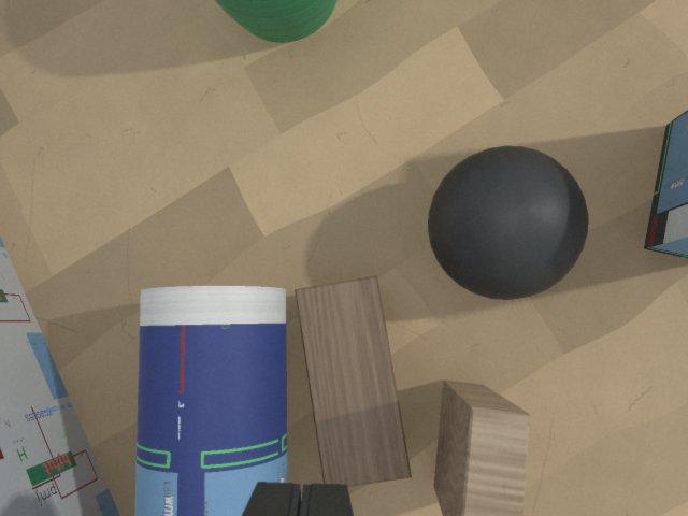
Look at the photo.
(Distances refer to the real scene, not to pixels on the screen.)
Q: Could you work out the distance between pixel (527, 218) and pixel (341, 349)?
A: 95 mm
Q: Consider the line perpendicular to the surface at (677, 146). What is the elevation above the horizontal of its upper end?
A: 0 deg
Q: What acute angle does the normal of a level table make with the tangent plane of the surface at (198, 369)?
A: 83 deg
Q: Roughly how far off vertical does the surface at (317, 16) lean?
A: 13 deg
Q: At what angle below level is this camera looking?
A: 82 deg
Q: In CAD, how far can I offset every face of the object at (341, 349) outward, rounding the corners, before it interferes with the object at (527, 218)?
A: 27 mm
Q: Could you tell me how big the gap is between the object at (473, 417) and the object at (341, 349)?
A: 13 mm
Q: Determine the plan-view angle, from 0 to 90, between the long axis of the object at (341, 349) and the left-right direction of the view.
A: 81 deg
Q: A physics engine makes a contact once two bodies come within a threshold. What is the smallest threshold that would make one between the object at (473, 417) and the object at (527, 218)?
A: 40 mm
